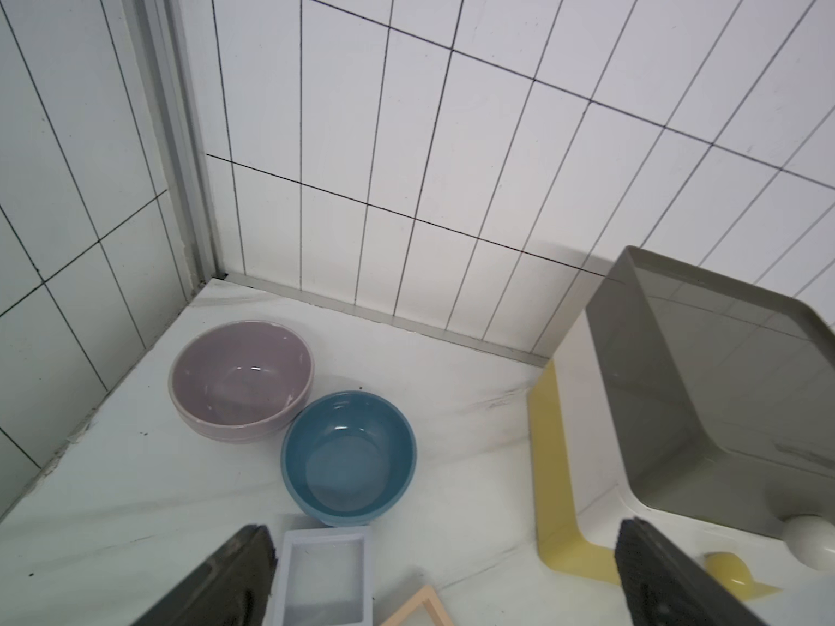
When packing items in order from the camera's right side to its left side, would the gripper be packed after the white knob?
Yes
Does dragging the lilac bowl at column 243, row 371 leftward take it away from the middle of the image?
Yes
